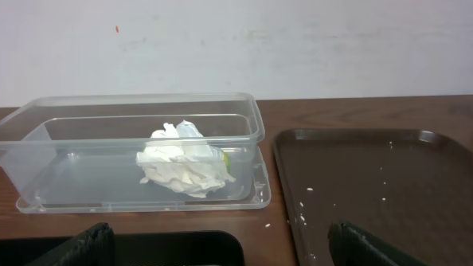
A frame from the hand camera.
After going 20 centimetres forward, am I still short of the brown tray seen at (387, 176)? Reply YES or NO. YES.
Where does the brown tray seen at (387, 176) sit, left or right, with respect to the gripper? Right.
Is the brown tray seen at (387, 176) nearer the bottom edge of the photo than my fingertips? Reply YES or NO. NO.
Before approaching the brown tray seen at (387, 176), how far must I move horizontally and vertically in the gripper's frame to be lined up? 23.9 centimetres to the right, 13.1 centimetres down.
